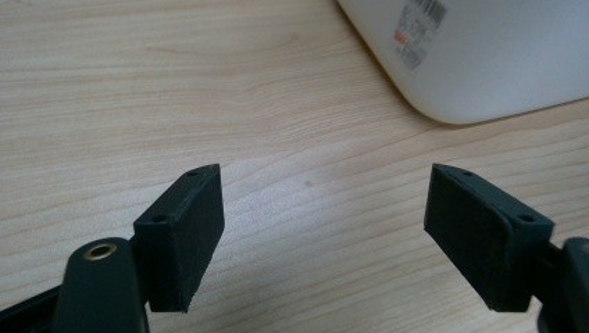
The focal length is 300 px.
**Which is farther away in this picture, point (189, 290) or point (60, 197)?
1. point (189, 290)
2. point (60, 197)**
2

**What is the distance between the camera and point (456, 110)?
1. 0.162 m
2. 0.103 m**
1

**How far is point (343, 107) from point (189, 290)?
1. 0.139 m
2. 0.215 m**
1

**distance camera point (89, 85)
1. 0.170 m
2. 0.270 m**
1

